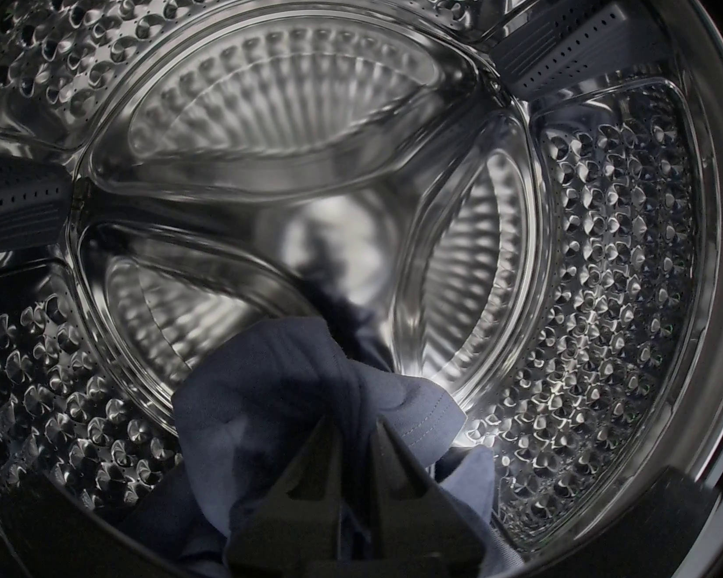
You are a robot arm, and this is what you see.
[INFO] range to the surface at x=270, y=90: 0.132 metres
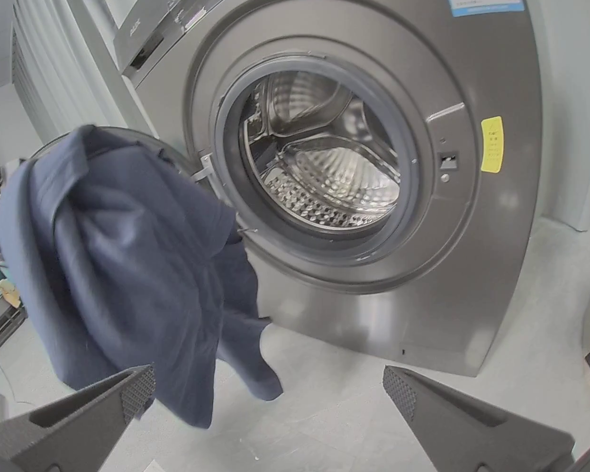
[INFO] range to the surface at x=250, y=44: 0.261 metres
